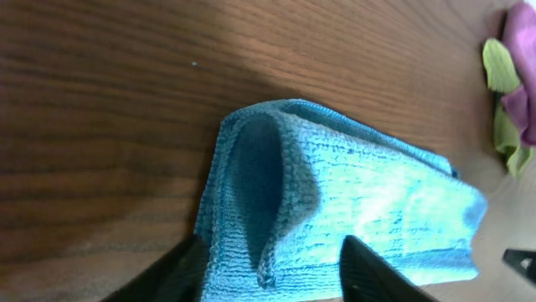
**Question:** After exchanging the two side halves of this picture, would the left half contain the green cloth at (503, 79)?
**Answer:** Yes

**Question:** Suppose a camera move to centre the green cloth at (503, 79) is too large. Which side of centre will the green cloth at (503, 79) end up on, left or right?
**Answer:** Left

